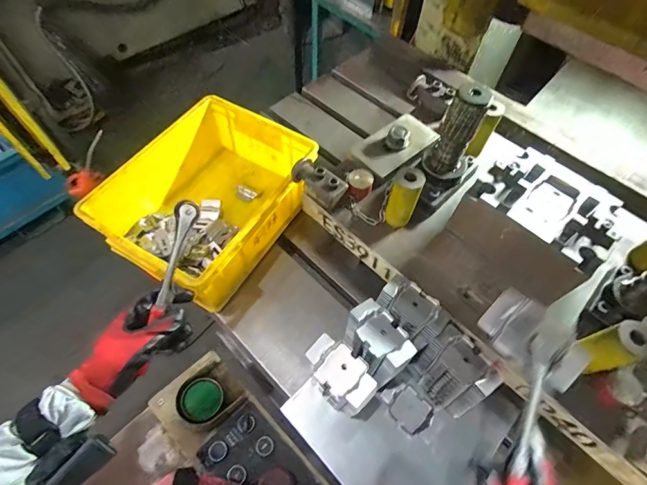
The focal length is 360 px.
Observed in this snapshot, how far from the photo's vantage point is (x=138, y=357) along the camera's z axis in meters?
0.41

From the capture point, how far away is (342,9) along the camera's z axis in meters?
1.32

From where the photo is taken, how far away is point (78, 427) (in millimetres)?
375

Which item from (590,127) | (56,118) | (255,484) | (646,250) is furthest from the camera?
(56,118)

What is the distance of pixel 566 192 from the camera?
0.50m

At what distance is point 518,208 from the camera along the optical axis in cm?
48.2

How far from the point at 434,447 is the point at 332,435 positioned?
0.15m

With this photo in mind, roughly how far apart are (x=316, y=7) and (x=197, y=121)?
1.02 meters

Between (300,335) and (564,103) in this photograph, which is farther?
(564,103)

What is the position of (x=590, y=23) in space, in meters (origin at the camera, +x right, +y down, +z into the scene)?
(0.198, -0.162, 0.270)

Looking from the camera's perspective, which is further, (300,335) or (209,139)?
(209,139)

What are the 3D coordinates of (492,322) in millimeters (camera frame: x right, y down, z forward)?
(170, 80, 365)

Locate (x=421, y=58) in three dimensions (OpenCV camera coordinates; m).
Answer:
(0.259, -0.486, 0.959)

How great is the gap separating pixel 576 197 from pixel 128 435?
4.973 ft

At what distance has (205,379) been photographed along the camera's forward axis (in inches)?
26.15

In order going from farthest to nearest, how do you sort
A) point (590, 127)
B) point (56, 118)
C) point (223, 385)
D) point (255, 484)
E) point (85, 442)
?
point (56, 118) → point (590, 127) → point (223, 385) → point (255, 484) → point (85, 442)

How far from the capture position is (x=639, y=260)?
52.7 centimetres

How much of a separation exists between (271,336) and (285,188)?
25.4cm

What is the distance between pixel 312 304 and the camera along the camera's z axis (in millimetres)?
650

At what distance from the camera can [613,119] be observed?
1033 mm

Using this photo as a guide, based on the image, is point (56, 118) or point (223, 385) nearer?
point (223, 385)

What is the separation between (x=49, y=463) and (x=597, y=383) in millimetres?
613

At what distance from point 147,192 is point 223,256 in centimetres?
26.2
